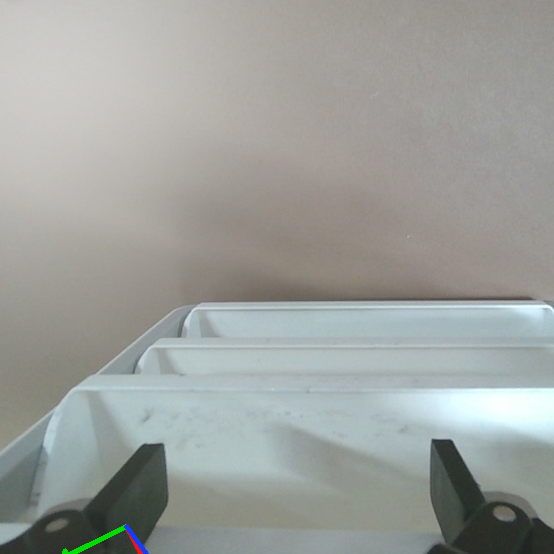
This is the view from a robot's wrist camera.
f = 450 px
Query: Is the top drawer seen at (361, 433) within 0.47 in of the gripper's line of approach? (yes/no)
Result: no
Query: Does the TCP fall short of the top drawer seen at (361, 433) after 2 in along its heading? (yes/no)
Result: no
